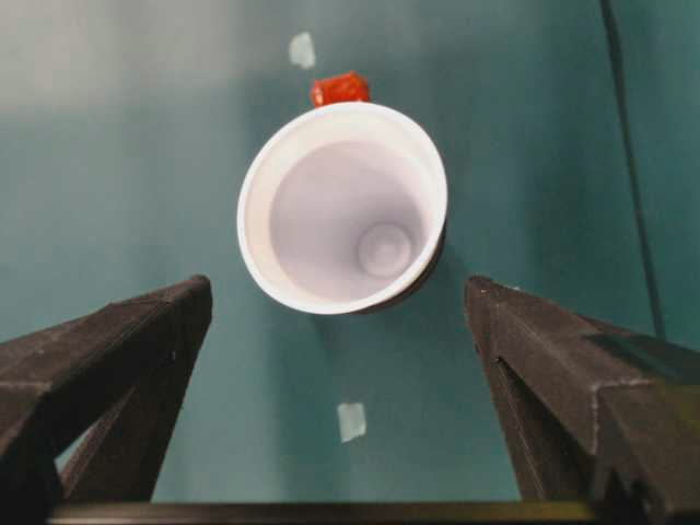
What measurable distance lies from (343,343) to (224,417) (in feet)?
0.217

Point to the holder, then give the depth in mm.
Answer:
(418, 277), 247 mm

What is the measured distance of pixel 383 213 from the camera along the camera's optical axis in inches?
12.06

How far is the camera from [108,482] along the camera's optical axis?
0.296ft

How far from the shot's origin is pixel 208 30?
334 mm

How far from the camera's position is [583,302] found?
1.057ft

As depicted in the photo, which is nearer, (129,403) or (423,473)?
(129,403)

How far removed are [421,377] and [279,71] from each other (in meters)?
0.163

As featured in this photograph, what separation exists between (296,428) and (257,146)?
0.136 meters

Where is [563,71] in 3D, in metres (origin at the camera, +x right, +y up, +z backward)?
(0.097, 0.108, -0.329)

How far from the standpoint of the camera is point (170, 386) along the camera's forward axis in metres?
0.108

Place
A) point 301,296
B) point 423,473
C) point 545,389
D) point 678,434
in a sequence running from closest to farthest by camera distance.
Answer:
point 678,434
point 545,389
point 301,296
point 423,473

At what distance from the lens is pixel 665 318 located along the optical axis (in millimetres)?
321

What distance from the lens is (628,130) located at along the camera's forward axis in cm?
32.7

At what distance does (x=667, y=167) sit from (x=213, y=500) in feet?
0.879

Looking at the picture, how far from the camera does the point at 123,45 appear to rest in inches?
13.19

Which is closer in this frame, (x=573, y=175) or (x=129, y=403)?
(x=129, y=403)

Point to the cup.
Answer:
(345, 222)

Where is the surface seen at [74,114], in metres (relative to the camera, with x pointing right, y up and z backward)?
(-0.142, 0.089, -0.333)
